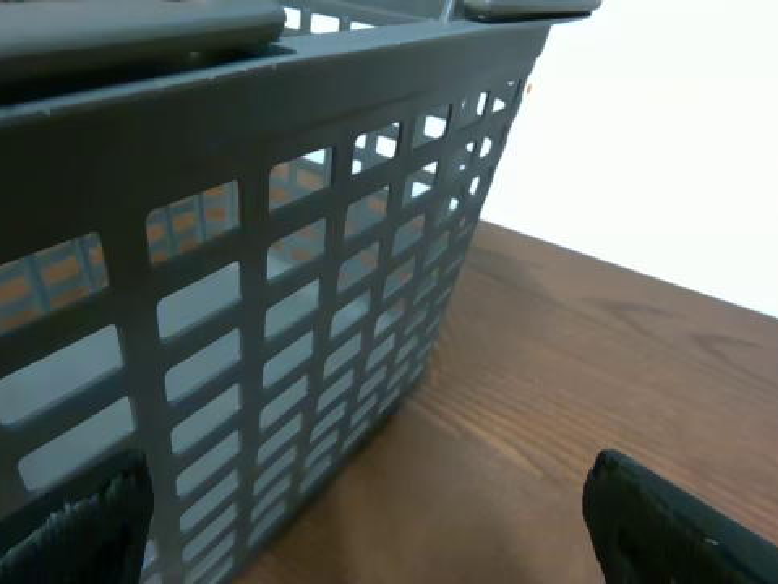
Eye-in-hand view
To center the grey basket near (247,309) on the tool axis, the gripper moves 3.3 cm to the left and 0.2 cm up.
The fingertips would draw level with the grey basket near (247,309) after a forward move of 6.2 cm.
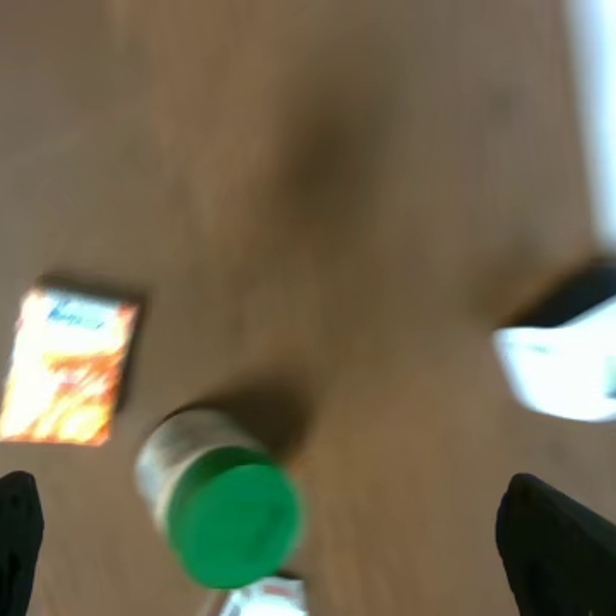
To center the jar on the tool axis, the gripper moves 2.2 cm to the left and 12.9 cm down.
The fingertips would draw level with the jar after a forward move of 12.6 cm.
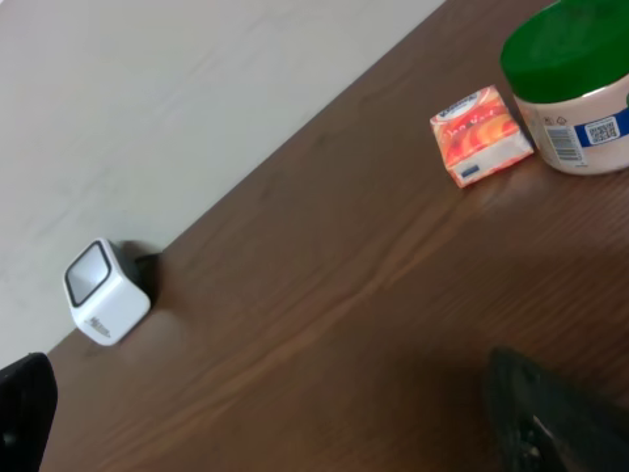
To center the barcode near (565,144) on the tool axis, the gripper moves 17.2 cm to the right and 1.8 cm up.
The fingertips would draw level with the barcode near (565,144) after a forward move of 17.0 cm.
